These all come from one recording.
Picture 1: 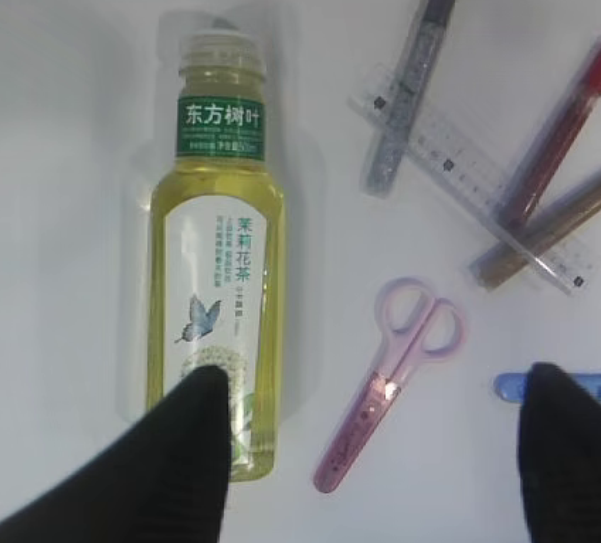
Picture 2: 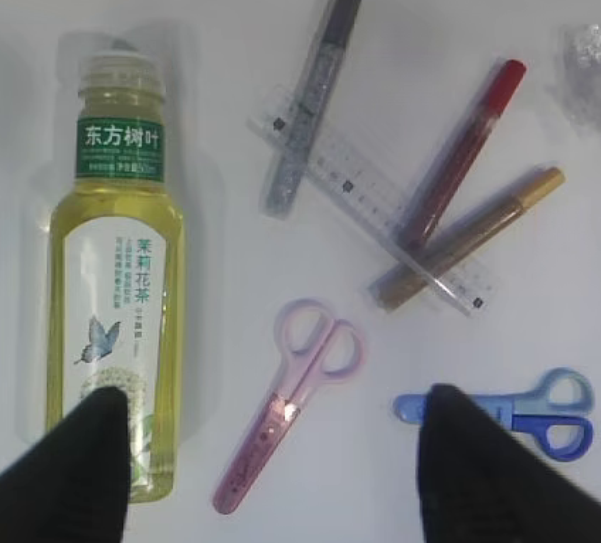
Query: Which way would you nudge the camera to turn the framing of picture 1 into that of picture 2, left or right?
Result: right
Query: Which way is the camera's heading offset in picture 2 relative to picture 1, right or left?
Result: right
